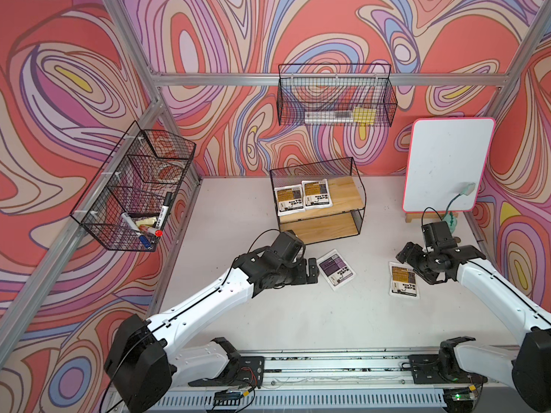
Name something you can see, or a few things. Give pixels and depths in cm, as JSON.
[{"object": "pink framed whiteboard", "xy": [440, 162], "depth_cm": 96.3}]
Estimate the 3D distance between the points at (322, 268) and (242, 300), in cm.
44.1
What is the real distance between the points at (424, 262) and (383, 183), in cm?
59.0
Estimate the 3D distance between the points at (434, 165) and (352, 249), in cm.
42.0
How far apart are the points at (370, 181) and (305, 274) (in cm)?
65.1
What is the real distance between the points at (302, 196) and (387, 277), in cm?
40.0
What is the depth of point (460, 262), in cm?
58.1
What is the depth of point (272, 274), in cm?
57.2
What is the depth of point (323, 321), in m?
0.832
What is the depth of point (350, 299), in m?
0.883
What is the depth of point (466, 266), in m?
0.569
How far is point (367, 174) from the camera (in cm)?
125.5
